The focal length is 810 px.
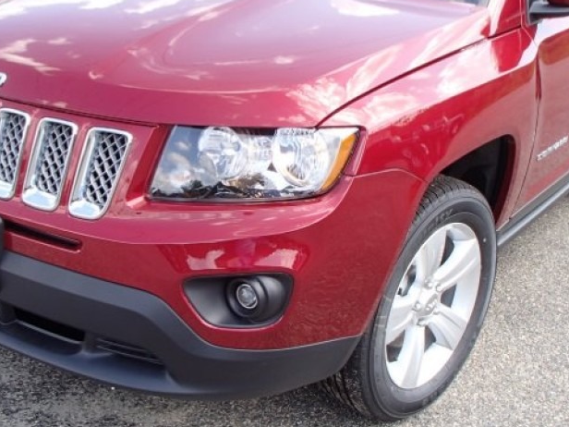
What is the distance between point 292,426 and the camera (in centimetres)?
248

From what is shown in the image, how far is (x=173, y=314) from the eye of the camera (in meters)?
1.87

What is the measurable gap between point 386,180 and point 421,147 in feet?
0.55

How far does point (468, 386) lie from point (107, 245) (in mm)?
1468

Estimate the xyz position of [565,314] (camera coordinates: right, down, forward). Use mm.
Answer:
(1126, 404, 3295)

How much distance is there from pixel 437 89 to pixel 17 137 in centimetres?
111

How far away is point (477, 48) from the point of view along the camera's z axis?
2421 mm

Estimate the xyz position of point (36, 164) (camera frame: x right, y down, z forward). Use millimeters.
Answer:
(-607, -121, 1959)

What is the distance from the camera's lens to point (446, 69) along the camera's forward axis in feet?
7.43

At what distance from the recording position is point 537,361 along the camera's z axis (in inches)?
116

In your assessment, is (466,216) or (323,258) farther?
(466,216)

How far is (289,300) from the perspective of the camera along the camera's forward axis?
1.92 m

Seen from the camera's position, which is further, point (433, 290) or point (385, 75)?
point (433, 290)

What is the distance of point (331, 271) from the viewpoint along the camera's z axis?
77.0 inches

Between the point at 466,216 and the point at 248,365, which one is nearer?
the point at 248,365

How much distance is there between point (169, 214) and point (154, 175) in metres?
0.10

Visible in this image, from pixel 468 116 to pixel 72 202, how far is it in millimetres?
1126

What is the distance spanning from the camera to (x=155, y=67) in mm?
1959

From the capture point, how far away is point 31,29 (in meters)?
2.19

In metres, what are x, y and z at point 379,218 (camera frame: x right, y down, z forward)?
(0.23, 0.01, 2.02)

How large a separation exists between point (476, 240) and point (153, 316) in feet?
3.84
